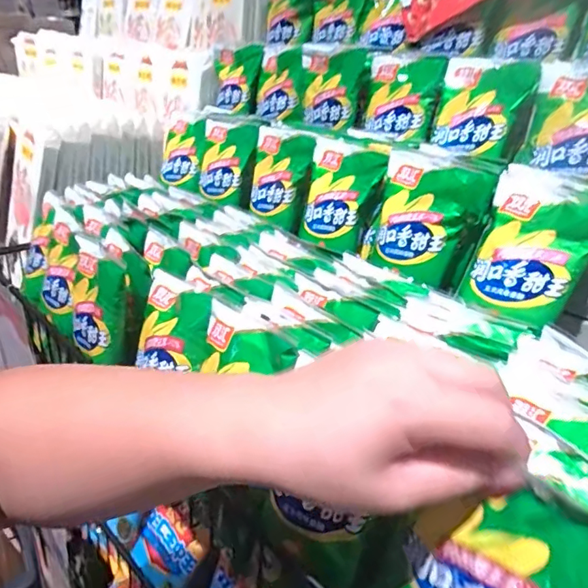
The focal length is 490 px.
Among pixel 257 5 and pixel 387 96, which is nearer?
pixel 387 96

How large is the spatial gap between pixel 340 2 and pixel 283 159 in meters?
0.30

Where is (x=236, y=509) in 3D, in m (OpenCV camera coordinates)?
(-0.047, 0.177, 0.405)

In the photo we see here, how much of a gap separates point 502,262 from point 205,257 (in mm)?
315

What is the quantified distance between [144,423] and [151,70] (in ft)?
2.93

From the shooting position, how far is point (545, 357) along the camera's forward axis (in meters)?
0.40

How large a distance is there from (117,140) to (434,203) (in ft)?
1.81

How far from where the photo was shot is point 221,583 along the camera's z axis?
0.58 metres

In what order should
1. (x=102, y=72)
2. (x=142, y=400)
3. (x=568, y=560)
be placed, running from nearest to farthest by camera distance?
(x=568, y=560)
(x=142, y=400)
(x=102, y=72)

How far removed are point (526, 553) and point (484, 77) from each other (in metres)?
0.52

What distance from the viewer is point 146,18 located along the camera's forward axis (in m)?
1.17

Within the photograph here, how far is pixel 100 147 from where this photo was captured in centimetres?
80.2

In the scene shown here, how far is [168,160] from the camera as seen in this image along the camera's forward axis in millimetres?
817

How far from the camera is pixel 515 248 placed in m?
0.47

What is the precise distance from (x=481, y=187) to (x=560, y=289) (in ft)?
0.40

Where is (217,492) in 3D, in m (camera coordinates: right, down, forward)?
(-0.063, 0.165, 0.412)

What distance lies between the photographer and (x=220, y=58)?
0.83 metres

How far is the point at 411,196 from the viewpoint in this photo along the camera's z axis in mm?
532

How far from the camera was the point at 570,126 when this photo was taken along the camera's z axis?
19.68 inches

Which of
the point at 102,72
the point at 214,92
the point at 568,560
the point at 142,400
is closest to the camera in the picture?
the point at 568,560

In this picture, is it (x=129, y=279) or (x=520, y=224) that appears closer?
(x=520, y=224)

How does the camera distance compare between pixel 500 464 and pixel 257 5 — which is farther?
pixel 257 5

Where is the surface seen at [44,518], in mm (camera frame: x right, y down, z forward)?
(-144, 130, 286)
